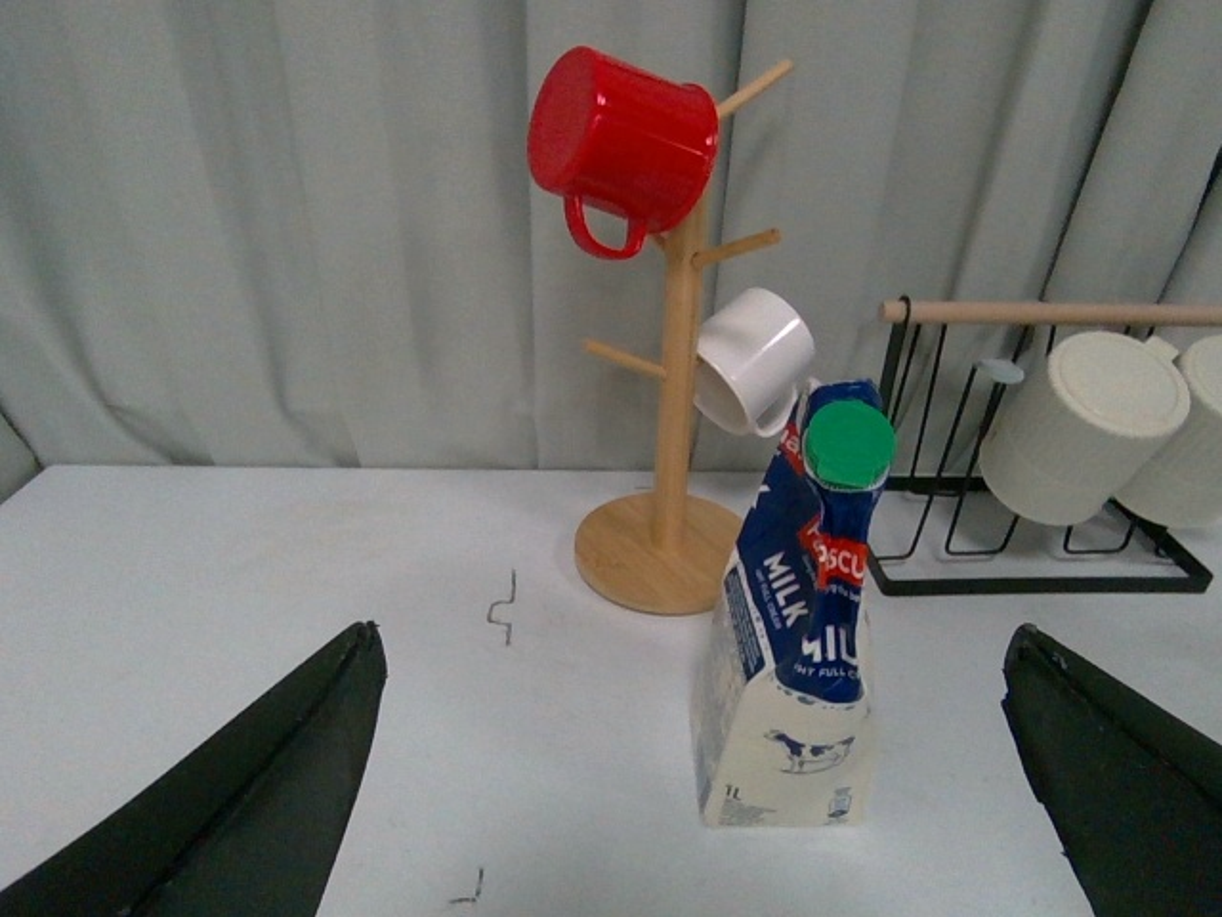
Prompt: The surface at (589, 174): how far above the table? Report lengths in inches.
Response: around 10.3 inches

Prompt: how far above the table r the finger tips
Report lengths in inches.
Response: around 10.3 inches

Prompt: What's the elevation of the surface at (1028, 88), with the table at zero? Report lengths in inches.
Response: around 11.5 inches

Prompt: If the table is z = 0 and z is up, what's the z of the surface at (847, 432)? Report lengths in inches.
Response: around 8.0 inches

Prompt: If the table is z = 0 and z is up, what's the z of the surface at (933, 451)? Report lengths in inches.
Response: around 1.5 inches

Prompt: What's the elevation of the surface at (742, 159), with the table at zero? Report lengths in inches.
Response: around 9.8 inches

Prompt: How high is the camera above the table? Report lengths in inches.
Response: around 13.1 inches

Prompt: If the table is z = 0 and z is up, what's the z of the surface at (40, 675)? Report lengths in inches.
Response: around 0.0 inches

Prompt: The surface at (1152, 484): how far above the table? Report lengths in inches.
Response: around 3.5 inches

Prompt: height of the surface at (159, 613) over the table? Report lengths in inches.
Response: around 0.0 inches

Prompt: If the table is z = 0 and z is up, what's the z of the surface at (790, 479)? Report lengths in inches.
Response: around 5.9 inches

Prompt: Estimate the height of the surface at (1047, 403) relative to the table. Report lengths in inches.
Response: around 5.7 inches

